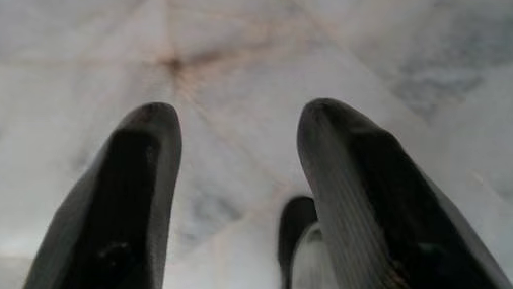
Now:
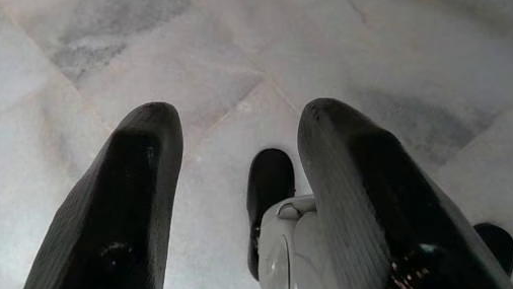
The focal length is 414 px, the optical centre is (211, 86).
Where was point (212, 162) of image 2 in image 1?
hidden
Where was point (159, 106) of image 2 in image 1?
on the gripper
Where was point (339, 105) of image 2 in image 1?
on the gripper
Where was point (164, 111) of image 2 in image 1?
on the gripper
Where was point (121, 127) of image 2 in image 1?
on the gripper
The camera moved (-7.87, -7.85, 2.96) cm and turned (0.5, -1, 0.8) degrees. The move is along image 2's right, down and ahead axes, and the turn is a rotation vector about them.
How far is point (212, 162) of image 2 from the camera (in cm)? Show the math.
In image 1: hidden, so can't triangulate
Depth by eye: about 64.2 cm
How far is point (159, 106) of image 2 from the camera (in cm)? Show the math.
In image 1: it moves with the camera, so can't triangulate
Depth by eye: about 9.5 cm
